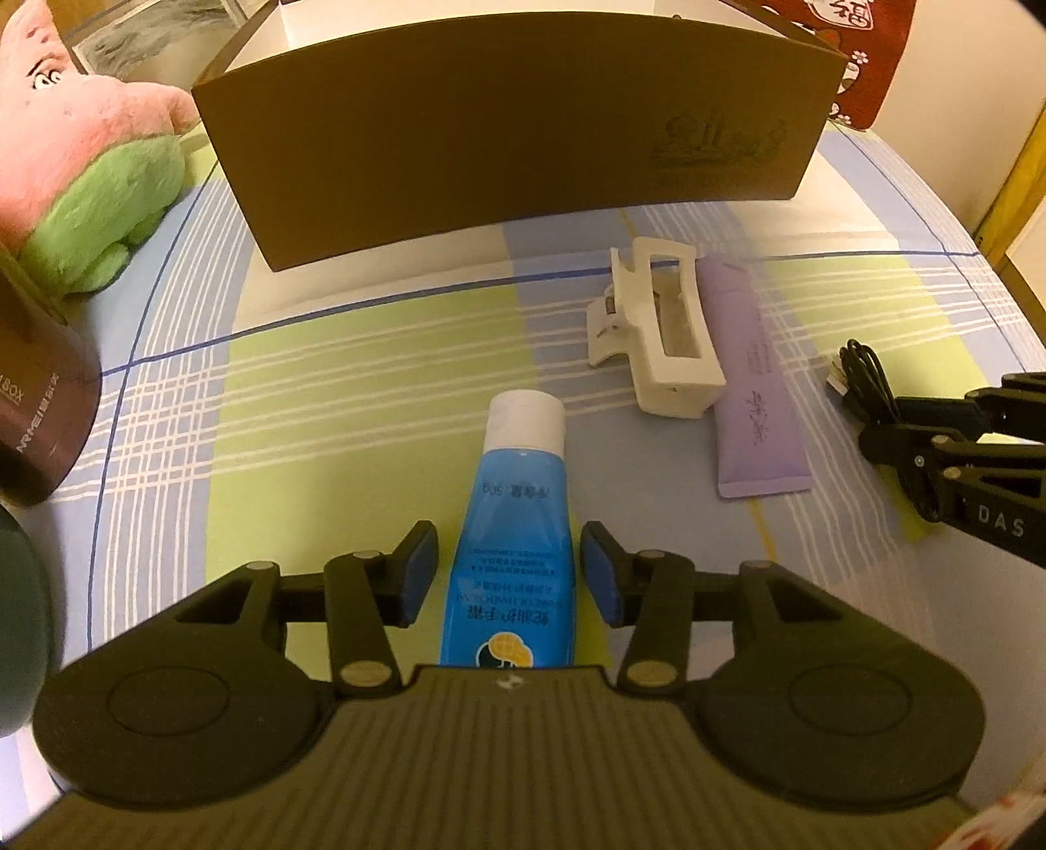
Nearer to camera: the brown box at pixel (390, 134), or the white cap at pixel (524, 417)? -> white cap
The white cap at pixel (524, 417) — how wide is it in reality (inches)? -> 1.0
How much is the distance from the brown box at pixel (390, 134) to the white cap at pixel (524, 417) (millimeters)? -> 139
